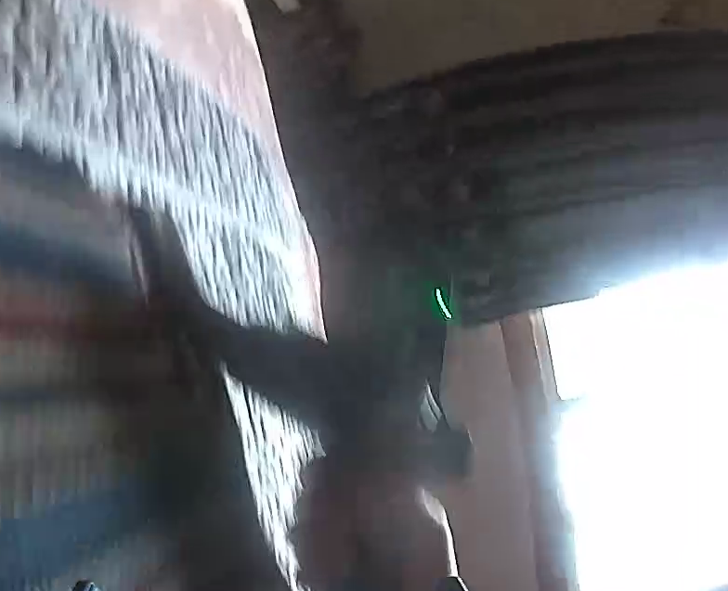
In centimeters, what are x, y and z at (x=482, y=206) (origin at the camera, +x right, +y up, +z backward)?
(50.1, 38.8, -235.6)

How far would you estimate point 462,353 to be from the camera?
246.5 cm

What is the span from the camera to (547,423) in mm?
2434

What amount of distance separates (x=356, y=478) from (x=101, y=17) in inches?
15.83

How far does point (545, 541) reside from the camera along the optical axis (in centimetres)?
239.3

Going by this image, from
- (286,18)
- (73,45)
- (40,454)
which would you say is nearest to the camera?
(40,454)

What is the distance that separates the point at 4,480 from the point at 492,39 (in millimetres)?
2665

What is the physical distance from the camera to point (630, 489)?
2.372m

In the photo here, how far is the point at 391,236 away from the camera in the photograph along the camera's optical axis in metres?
2.432

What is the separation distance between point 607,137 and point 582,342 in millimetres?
927

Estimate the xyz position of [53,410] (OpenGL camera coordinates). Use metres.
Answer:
(-0.144, -0.049, -0.232)

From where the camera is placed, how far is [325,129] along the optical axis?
2542mm

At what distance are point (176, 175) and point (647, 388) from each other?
2473mm

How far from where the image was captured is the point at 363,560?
27.3cm

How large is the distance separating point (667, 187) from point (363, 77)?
140.7 centimetres

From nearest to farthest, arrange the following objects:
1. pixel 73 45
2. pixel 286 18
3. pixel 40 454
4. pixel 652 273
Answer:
1. pixel 40 454
2. pixel 73 45
3. pixel 286 18
4. pixel 652 273

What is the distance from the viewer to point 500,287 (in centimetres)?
230.2

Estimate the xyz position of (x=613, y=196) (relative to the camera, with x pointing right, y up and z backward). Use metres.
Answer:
(1.058, 0.467, -2.238)

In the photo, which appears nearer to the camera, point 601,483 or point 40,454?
point 40,454

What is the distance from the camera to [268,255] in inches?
24.16

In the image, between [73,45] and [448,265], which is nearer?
[73,45]

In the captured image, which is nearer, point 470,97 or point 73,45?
point 73,45

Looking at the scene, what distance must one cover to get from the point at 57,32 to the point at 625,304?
8.262 feet
